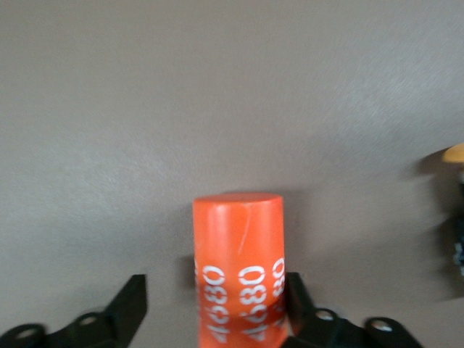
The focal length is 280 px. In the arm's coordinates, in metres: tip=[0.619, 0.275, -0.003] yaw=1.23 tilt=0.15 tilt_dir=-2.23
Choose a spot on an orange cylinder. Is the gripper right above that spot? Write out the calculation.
Orange cylinder: at (238, 254)
Where the gripper would land: (216, 283)
Gap right in the image: about 0.018 m
Gap up in the image: about 0.030 m
Image right, in the arm's axes = (cos(yaw), sin(yaw)) = (cos(1.23), sin(1.23)) = (0.334, 0.942)
Image up, in the arm's axes = (-sin(yaw), cos(yaw)) = (-0.942, 0.334)
Move = gap right * image right + gap up * image up = 0.018 * (0.334, 0.942) + 0.030 * (-0.942, 0.334) = (-0.022, 0.027) m
Target = tip + move = (0.619, 0.275) + (-0.022, 0.027) = (0.597, 0.302) m
Length of the move = sqrt((-0.022)^2 + 0.027^2) = 0.035 m
Lined up (within 0.02 m)? 0.035 >= 0.02, so no
